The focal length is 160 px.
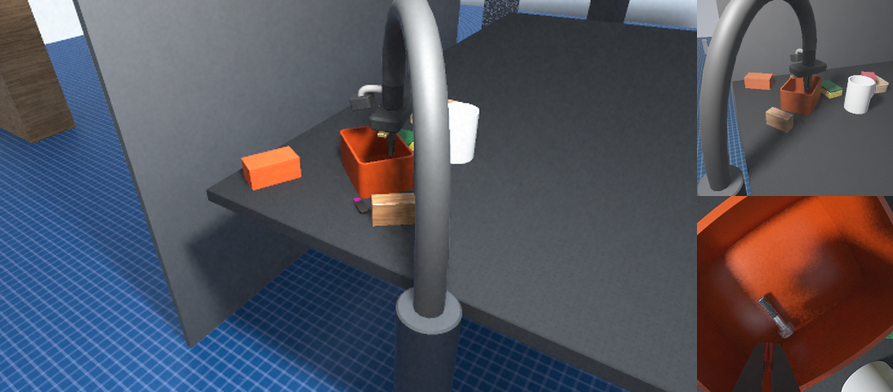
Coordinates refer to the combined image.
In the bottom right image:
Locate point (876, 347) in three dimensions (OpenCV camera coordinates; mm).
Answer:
(105, 65, 182)

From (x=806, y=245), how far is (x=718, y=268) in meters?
0.082

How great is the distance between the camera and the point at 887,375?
0.512 feet

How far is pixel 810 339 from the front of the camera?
13.1 centimetres

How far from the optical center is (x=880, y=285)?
0.128 metres

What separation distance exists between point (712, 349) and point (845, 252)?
0.481 ft

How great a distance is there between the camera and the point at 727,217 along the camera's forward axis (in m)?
0.071

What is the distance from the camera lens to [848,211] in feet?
0.348

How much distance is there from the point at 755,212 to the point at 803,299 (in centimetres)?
8.8

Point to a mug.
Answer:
[875, 391]

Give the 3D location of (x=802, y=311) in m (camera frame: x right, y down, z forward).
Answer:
(0.007, 0.016, 0.154)

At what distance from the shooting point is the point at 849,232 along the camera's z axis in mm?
126

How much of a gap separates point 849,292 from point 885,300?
0.048m

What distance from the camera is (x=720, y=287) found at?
0.139 m

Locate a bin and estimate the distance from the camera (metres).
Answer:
(799, 265), 0.145 metres

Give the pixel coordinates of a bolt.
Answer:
(783, 327)

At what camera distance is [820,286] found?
151 mm
